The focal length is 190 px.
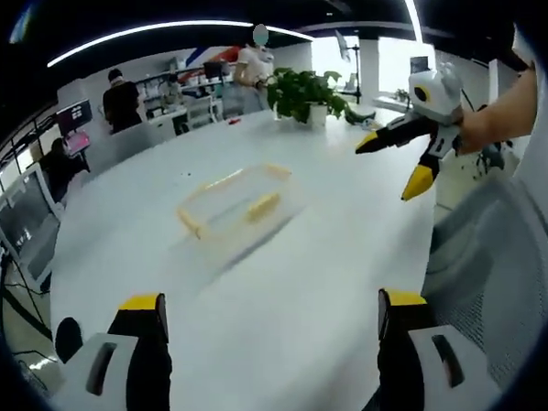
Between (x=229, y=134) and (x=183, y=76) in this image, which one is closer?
(x=229, y=134)

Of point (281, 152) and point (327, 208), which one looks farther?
point (281, 152)

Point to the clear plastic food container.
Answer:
[235, 201]

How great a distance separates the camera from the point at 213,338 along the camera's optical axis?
0.18 metres

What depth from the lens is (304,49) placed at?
4387 mm

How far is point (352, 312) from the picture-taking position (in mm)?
191

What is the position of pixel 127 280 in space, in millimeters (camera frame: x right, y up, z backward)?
(-240, -124, -235)

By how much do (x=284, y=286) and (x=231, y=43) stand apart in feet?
20.24

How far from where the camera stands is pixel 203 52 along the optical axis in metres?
3.84

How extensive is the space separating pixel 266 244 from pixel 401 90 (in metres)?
5.40

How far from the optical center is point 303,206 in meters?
0.36

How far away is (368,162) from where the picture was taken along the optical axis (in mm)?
507

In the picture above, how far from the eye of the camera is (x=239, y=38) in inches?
154.48

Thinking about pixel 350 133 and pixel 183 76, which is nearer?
pixel 350 133

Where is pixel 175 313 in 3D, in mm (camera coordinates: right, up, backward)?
(-127, -140, -199)

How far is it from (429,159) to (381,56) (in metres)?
5.57

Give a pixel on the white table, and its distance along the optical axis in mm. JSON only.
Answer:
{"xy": [295, 286], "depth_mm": 232}

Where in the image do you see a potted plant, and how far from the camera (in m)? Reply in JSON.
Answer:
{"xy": [306, 93], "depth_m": 0.686}

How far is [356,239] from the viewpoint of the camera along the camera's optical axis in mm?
285

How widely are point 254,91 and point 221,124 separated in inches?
27.11
